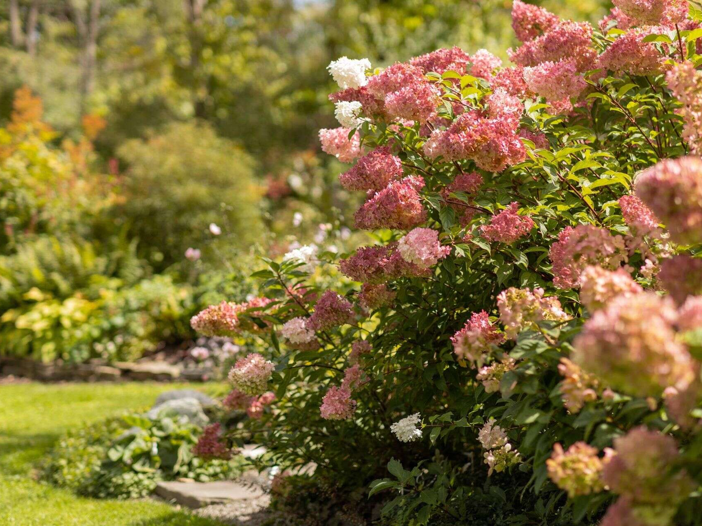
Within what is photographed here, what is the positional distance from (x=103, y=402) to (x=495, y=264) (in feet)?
16.2

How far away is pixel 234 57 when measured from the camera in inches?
650

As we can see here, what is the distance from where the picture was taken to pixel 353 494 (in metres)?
3.25

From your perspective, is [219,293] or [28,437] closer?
[28,437]

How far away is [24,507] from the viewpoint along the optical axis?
3.85 m

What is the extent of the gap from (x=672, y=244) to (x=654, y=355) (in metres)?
1.00

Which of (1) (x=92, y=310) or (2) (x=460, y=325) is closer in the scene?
(2) (x=460, y=325)

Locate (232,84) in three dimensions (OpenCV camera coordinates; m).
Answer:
(-2.76, -4.15, 16.45)

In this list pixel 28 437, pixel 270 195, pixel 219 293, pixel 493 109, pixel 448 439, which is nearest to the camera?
pixel 493 109

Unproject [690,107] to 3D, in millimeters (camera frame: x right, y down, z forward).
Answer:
(845, -386, 1747)

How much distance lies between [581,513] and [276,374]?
1556 mm

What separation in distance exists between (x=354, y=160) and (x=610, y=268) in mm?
1501

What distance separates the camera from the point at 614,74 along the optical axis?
278cm

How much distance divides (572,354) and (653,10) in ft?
4.77

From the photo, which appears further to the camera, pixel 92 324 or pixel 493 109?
pixel 92 324

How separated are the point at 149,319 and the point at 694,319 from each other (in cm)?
754

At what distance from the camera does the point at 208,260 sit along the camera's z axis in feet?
30.0

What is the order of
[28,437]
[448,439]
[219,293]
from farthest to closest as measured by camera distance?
[219,293]
[28,437]
[448,439]

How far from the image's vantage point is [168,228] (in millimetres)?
9648

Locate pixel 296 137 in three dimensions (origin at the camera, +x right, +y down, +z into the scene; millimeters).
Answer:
(-1275, -2916, 16450)

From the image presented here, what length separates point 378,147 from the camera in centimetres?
273

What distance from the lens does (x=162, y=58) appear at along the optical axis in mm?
17762

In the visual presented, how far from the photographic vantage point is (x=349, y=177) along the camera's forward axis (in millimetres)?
2516
